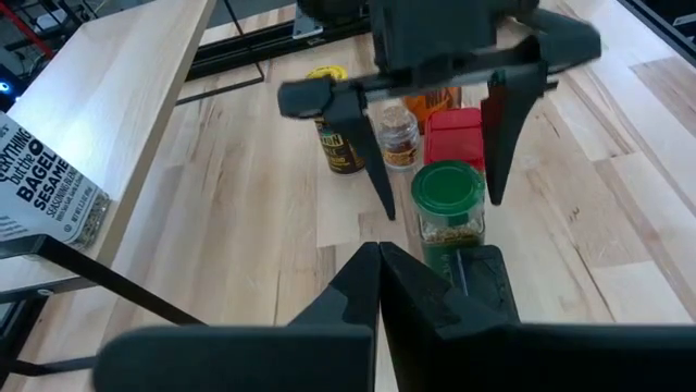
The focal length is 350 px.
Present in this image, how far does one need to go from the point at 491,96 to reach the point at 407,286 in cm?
18.1

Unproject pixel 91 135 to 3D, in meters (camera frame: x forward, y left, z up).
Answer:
(0.287, 0.213, 0.052)

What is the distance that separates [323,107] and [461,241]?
119 mm

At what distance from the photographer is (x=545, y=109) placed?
1.235 feet

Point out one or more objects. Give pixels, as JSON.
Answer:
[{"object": "yellow-capped jar", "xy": [338, 142]}]

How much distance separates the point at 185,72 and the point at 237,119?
176 millimetres

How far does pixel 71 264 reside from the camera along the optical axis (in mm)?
184

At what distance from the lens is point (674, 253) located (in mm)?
261

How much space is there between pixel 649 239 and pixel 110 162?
1.358 feet

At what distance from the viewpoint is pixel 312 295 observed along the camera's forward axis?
0.31 metres

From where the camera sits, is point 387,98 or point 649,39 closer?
point 387,98

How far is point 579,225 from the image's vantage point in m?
0.29

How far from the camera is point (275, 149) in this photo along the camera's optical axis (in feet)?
1.47

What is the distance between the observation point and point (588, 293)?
0.851 ft

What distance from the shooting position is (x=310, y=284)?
0.32 meters

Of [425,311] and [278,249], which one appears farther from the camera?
[278,249]

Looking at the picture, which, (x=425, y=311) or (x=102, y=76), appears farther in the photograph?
(x=102, y=76)

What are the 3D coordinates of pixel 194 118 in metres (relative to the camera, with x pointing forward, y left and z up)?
(0.541, 0.241, 0.125)
